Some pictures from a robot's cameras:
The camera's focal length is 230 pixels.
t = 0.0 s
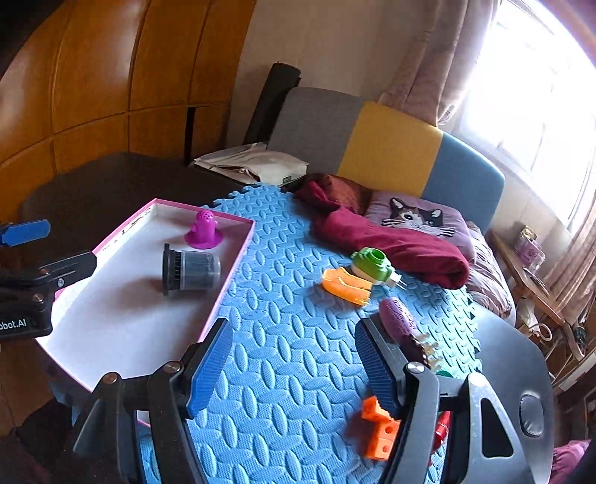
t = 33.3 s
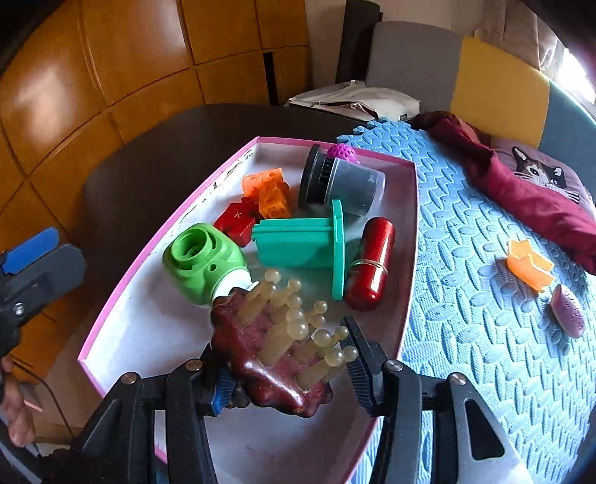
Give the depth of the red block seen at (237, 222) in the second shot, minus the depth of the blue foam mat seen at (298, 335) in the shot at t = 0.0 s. -64 mm
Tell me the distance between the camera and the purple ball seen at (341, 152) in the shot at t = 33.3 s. 186 mm
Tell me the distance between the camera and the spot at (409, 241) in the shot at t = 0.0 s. 396 mm
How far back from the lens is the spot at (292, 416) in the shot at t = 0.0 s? 173 mm
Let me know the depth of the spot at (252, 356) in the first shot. 211 mm
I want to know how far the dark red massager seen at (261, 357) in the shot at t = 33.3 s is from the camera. 74 mm
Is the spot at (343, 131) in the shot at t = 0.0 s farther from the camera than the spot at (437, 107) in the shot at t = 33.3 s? yes
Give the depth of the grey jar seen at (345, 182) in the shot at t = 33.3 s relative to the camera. 163 mm
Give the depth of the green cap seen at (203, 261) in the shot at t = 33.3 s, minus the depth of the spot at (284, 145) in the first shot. -856 mm
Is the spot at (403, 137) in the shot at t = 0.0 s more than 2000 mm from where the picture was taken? no
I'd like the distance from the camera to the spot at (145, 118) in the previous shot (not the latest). 757 mm
